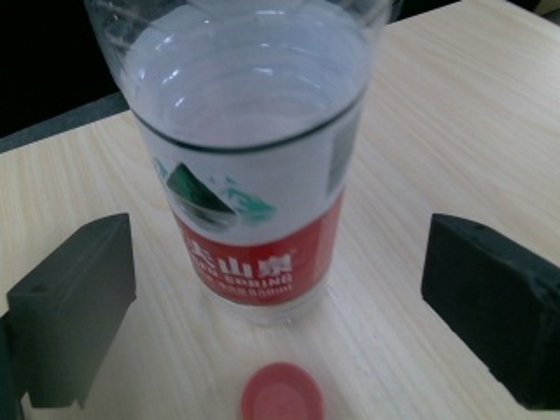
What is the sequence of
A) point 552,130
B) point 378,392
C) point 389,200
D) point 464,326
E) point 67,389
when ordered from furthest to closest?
point 552,130 > point 389,200 > point 378,392 > point 464,326 > point 67,389

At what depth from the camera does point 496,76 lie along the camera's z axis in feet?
1.00

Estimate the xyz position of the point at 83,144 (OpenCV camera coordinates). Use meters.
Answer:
(-0.141, -0.047, 0.259)

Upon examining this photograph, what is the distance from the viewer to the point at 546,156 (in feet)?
0.83

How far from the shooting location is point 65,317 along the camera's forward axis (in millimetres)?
63

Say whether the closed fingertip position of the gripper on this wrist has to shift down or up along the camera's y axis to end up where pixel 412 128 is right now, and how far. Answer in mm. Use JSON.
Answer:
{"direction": "up", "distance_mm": 62}

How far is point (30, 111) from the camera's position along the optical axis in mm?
1019

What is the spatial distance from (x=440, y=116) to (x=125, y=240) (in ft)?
0.82

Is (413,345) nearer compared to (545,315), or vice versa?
(545,315)

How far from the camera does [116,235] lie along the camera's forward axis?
8.5cm

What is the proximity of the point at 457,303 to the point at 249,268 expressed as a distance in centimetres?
6.2

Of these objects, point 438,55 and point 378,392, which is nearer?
point 378,392

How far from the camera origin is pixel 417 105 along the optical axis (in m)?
0.28

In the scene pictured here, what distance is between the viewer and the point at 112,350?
0.572 feet

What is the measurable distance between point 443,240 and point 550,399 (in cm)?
3.5

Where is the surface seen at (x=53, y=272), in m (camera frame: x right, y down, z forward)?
(-0.042, 0.012, 0.067)

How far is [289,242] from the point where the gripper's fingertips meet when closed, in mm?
8

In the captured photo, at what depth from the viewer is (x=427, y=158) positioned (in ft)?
0.82

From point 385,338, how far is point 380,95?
0.604ft

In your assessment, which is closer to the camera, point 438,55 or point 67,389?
point 67,389

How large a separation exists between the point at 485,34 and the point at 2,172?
39.7cm

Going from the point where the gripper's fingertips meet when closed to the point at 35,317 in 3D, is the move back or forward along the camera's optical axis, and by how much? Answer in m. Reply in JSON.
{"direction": "back", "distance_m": 0.053}

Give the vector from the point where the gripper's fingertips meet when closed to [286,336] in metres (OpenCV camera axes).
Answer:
(0.004, 0.054, 0.068)

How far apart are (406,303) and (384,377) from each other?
38mm

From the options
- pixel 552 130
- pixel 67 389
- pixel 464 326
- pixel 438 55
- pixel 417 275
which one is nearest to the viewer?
pixel 67 389

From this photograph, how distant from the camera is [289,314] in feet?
0.56

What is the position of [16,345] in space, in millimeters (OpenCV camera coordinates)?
(-45, 23, 60)
